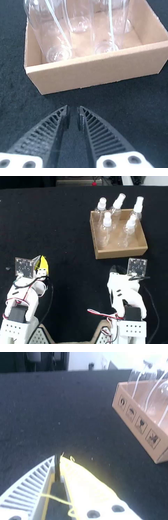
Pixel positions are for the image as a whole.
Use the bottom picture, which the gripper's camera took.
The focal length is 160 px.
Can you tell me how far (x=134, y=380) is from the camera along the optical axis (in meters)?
0.297

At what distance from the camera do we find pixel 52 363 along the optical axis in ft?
4.970

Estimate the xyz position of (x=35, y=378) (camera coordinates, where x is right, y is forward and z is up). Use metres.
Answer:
(-0.126, 0.408, 0.151)

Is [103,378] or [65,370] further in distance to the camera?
[65,370]

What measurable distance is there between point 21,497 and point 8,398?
306mm

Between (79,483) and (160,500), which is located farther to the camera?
(160,500)

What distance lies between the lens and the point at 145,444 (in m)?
0.270

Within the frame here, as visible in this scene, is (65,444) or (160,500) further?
(65,444)

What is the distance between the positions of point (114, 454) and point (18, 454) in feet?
0.498

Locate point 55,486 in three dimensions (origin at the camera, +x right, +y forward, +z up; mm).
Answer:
(-38, 212, -68)

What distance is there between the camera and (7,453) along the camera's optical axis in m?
0.239

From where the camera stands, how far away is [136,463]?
254 millimetres

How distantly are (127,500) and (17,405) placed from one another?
267 mm

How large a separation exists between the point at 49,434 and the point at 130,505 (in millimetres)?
166

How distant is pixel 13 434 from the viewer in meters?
0.267

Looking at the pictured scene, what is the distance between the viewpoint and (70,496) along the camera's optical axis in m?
0.090

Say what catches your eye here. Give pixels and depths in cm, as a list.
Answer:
- box [140,425]: 27.4 cm

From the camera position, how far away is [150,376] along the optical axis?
10.85 inches
